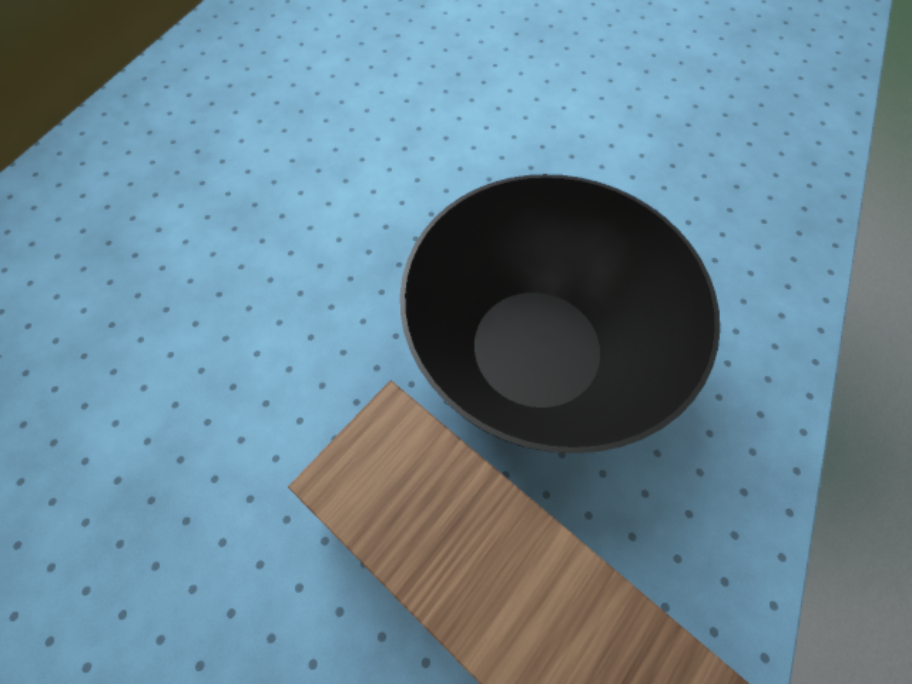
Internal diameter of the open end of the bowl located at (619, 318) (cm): 15
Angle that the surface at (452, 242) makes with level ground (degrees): 66
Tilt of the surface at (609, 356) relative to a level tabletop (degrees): 50
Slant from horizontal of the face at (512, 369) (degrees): 0
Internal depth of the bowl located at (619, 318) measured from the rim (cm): 7
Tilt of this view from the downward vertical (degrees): 24
